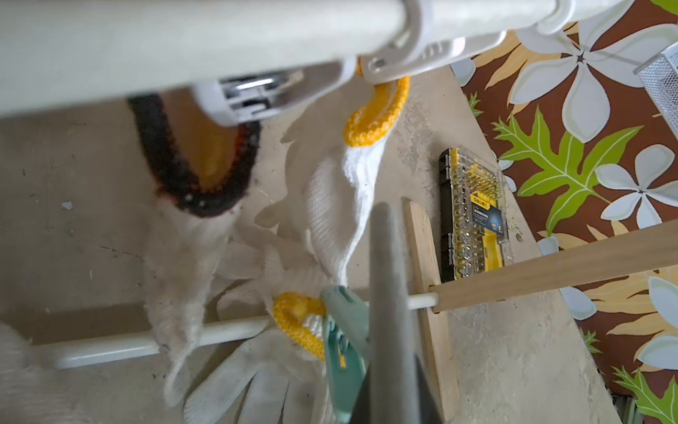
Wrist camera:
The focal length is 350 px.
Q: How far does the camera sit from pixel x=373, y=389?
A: 74 millimetres.
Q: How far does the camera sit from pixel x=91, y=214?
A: 278 millimetres.
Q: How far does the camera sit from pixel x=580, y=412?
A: 518 millimetres.
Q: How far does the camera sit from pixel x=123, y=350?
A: 258 millimetres.
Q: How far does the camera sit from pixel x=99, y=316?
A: 266 millimetres.
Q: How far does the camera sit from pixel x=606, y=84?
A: 499 millimetres.
